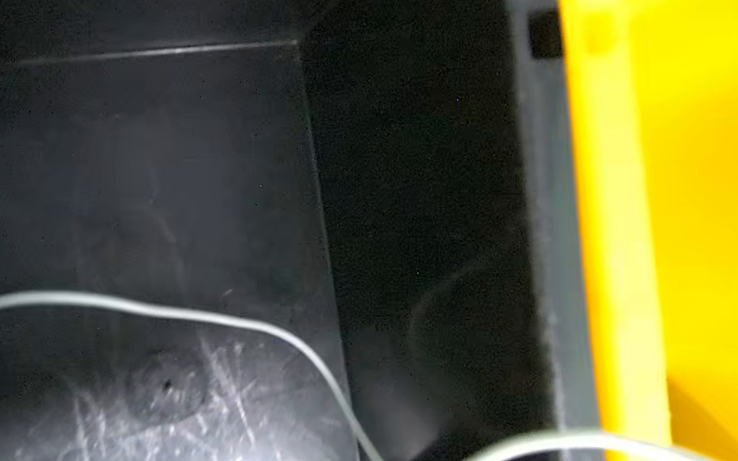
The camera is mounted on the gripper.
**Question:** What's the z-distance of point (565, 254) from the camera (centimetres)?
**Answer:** 8.4 centimetres.

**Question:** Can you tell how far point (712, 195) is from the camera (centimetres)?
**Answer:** 18.6 centimetres.

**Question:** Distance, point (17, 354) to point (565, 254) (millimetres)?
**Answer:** 116 millimetres.

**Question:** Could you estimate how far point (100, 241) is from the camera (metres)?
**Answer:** 0.122 metres.

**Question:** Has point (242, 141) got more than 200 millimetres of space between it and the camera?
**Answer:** Nope.

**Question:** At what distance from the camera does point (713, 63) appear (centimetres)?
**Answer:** 17.9 centimetres.

